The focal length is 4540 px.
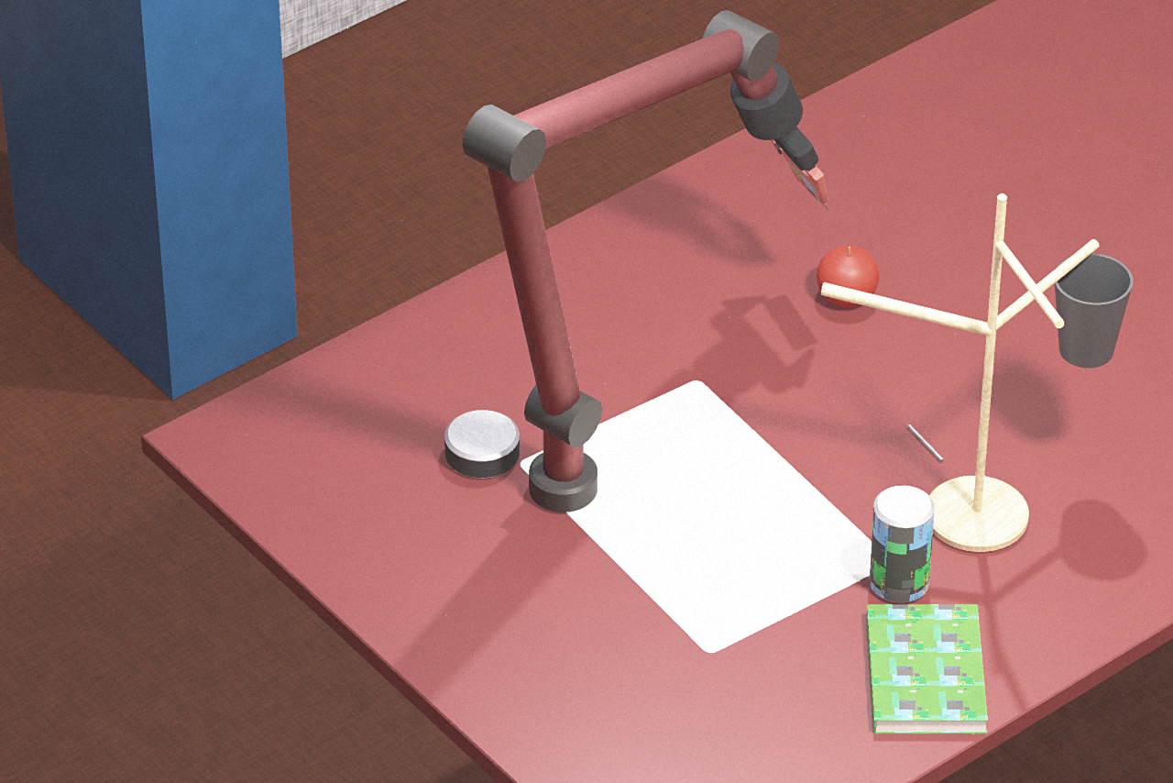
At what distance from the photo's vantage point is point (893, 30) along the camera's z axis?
7.098m

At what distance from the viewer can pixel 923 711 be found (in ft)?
15.892

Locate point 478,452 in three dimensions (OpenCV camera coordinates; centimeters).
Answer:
(-12.1, 6.9, 512.4)

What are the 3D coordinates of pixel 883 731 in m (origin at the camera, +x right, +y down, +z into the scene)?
(0.317, 0.362, 4.847)

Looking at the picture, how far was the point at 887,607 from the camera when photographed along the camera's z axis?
4961mm

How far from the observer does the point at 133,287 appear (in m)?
6.392

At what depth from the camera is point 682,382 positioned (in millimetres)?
5265

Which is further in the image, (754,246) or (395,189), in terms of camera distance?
(395,189)

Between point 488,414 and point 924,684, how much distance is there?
62.9cm

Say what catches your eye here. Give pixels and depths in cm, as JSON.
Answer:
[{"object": "can", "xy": [902, 544], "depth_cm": 492.8}]

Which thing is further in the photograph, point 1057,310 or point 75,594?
point 75,594

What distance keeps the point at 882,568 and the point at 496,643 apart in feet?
1.408

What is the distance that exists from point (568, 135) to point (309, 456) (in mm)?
610

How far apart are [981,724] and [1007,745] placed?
44.24 inches

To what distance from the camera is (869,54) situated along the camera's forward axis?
7.052 m

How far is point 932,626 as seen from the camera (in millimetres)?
4939

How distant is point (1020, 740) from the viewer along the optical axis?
595.8cm

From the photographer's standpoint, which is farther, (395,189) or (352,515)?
(395,189)
